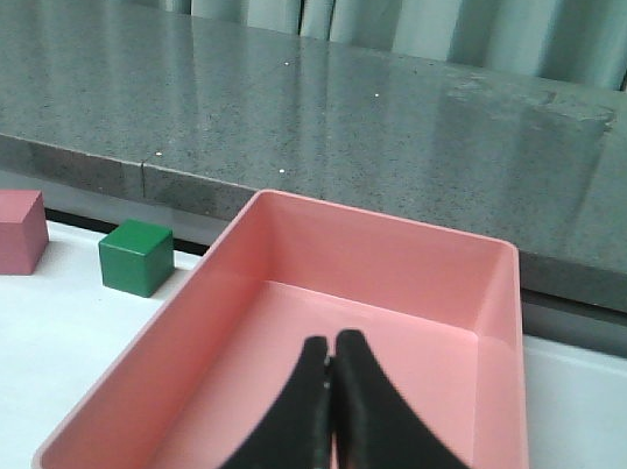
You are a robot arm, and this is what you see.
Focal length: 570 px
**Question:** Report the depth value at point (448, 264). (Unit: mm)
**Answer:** 503 mm

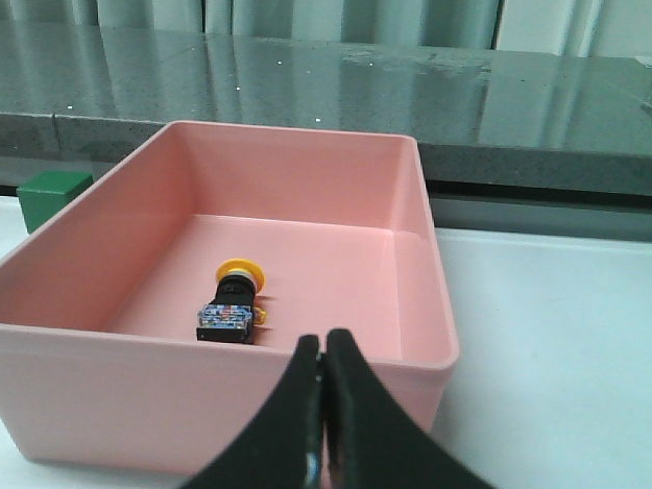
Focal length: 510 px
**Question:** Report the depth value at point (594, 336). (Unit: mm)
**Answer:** 388 mm

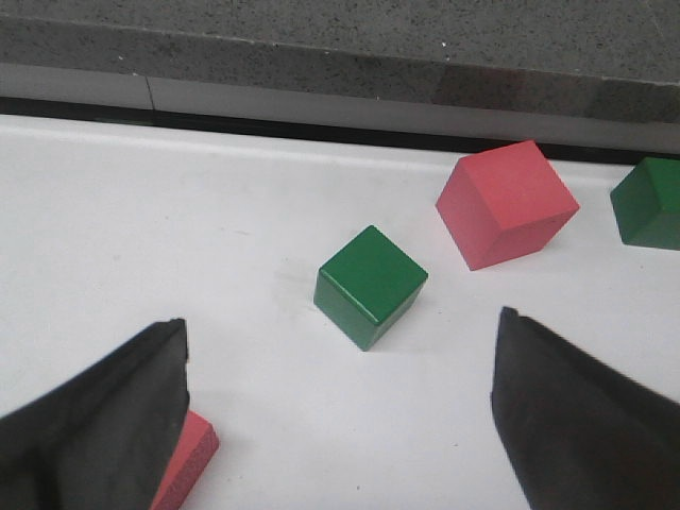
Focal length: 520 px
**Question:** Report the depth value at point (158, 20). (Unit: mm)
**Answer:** 316 mm

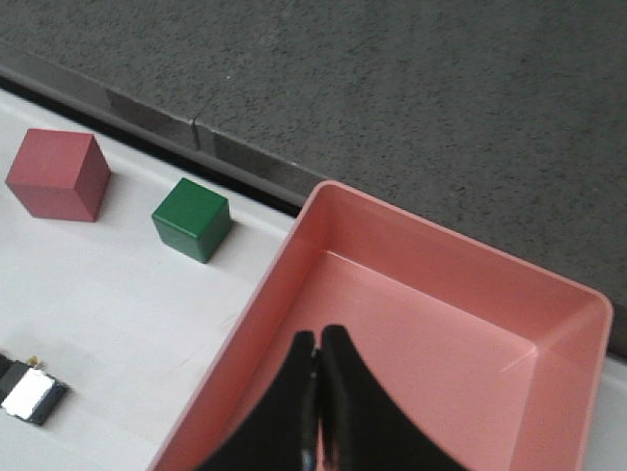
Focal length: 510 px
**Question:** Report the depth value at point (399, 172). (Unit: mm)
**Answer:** 415 mm

